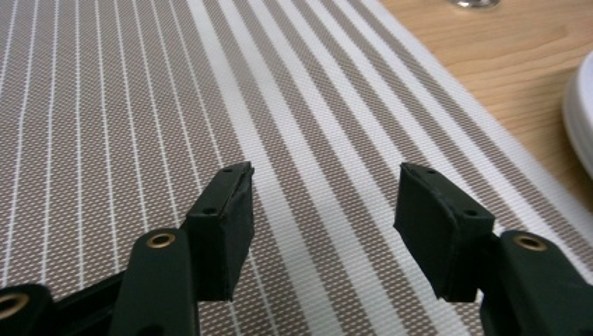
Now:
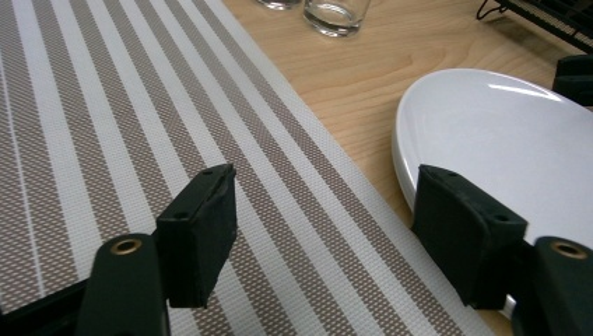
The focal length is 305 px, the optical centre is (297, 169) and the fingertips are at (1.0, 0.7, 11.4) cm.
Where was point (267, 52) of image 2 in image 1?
[405, 24]
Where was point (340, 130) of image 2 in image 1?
[494, 104]
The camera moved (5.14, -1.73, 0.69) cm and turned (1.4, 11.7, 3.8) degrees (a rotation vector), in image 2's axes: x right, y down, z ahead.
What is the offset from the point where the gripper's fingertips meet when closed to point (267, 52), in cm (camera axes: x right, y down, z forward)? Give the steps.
Match in image 1: (405, 24)
Lens distortion: small
Without the rotation = (405, 24) rotated by (-1.4, -11.7, -3.8) degrees = (329, 35)
Disparity in x = 329 - 267 = 62 px
Pixels from centre = 329 - 297 = 32 px
Depth = (focal length · move right - pixels from centre · move ahead) / disparity = (305 · 5.14 - 32 · 0.69) / 62 = (1567.7 - 22.08) / 62 = 1545.62 / 62 = 24.9 cm
Right of the camera = (x - centre x) · depth / focal length = (267 - 297) · 24.9 / 305 = -2.4 cm
Down from the camera = (y - centre y) · depth / focal length = (52 - 169) · 24.9 / 305 = -9.6 cm
From the fingertips = (right, down, depth) - fingertips = (-2.4, -9.6, 24.9) - (1.0, 0.7, 11.4) = (-3.4, -10.3, 13.5) cm
If I closed now, would that point be between the fingertips? no
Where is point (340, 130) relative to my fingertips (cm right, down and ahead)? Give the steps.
Match in image 1: (494, 104)
Lens distortion: small
Without the rotation = (494, 104) rotated by (-1.4, -11.7, -3.8) degrees = (411, 108)
Disparity in x = 411 - 340 = 71 px
Pixels from centre = 411 - 297 = 114 px
Depth = (focal length · move right - pixels from centre · move ahead) / disparity = (305 · 5.14 - 114 · 0.69) / 71 = (1567.7 - 78.66) / 71 = 1489.04 / 71 = 21.0 cm
Right of the camera = (x - centre x) · depth / focal length = (340 - 297) · 21.0 / 305 = 3.0 cm
Down from the camera = (y - centre y) · depth / focal length = (130 - 169) · 21.0 / 305 = -2.7 cm
From the fingertips = (right, down, depth) - fingertips = (3.0, -2.7, 21.0) - (1.0, 0.7, 11.4) = (2.0, -3.4, 9.6) cm
If I closed now, would that point be between the fingertips? no
